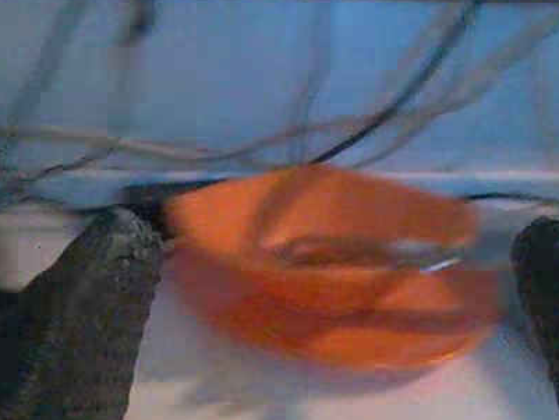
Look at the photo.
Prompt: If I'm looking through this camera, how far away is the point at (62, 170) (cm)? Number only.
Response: 51.4

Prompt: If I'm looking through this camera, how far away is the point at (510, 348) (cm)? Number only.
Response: 34.6

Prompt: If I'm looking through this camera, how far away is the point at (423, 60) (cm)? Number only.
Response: 49.1

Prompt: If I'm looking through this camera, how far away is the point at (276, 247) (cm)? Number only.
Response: 42.9

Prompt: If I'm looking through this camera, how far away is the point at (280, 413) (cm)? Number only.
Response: 28.7

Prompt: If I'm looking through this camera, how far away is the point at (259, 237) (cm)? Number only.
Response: 42.6

